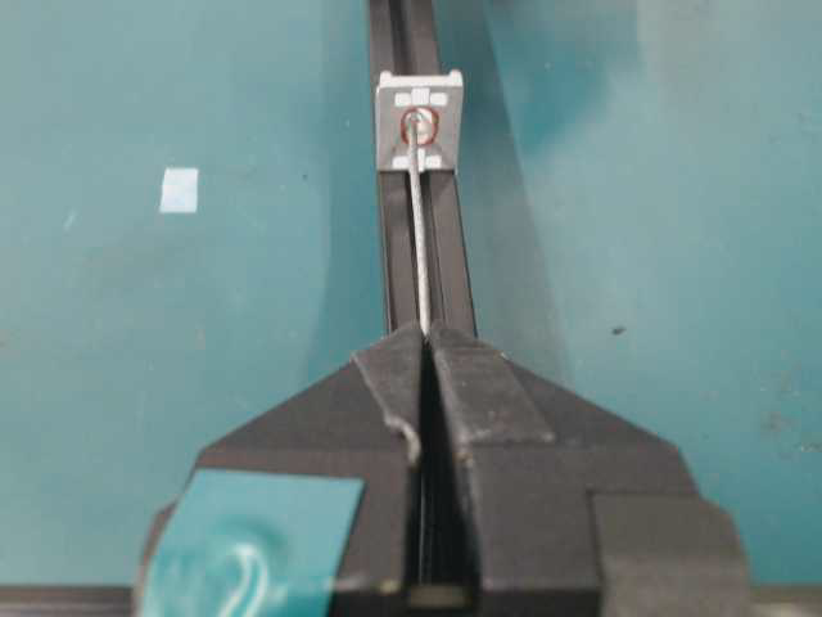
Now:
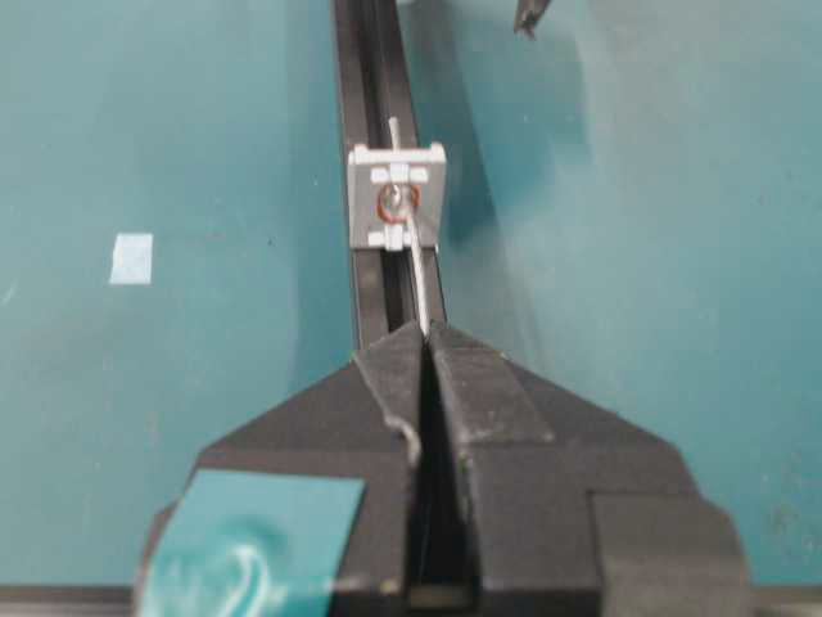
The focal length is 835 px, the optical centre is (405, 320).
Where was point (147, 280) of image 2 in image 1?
[193, 210]
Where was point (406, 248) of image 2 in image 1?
[428, 171]
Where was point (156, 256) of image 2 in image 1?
[201, 188]
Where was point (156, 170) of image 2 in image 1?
[199, 112]
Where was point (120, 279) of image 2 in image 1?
[169, 208]
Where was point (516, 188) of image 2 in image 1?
[536, 128]
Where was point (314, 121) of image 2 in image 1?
[345, 67]
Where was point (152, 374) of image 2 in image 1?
[197, 292]
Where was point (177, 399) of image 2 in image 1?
[221, 313]
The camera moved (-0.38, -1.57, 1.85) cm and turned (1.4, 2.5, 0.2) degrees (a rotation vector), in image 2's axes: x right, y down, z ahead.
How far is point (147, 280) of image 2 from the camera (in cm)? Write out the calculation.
In image 1: (193, 210)
Lens distortion: small
Without the rotation = (193, 210) rotated by (-1.4, -2.5, -0.2) degrees = (154, 230)
Disparity in y = 230 - 280 = -50 px
Pixels from centre = 230 - 320 = -90 px
Depth = (focal length * move down - pixels from centre * move ahead) / disparity = (835 * (-1.57) - (-90) * 1.85) / (-50) = (-1310.95 - (-166.5)) / (-50) = -1144.45 / (-50) = 22.9 cm
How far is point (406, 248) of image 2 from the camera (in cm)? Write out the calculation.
In image 1: (428, 171)
Lens distortion: small
Without the rotation = (428, 171) rotated by (-1.4, -2.5, -0.2) degrees = (391, 192)
Disparity in y = 192 - 248 = -56 px
Pixels from centre = 192 - 320 = -128 px
Depth = (focal length * move down - pixels from centre * move ahead) / disparity = (835 * (-1.57) - (-128) * 1.85) / (-56) = (-1310.95 - (-236.8)) / (-56) = -1074.15 / (-56) = 19.2 cm
